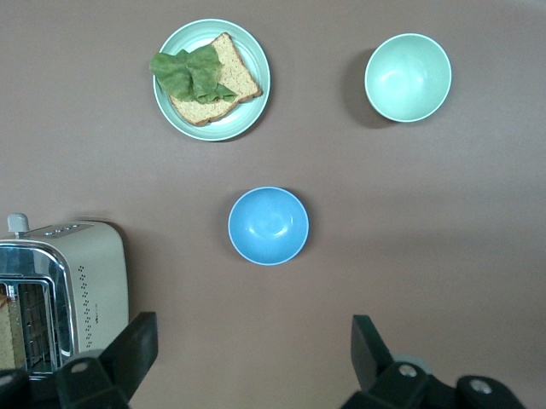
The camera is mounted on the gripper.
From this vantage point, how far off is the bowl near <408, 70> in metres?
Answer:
0.557 m
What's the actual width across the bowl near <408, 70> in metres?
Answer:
0.135 m
